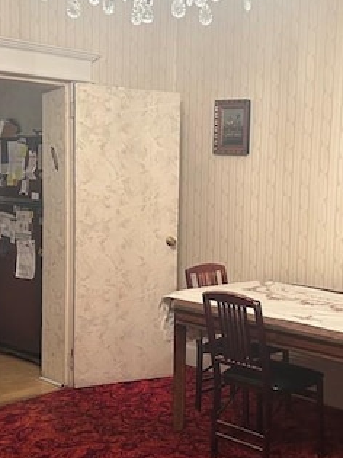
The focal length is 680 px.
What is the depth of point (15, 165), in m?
5.504
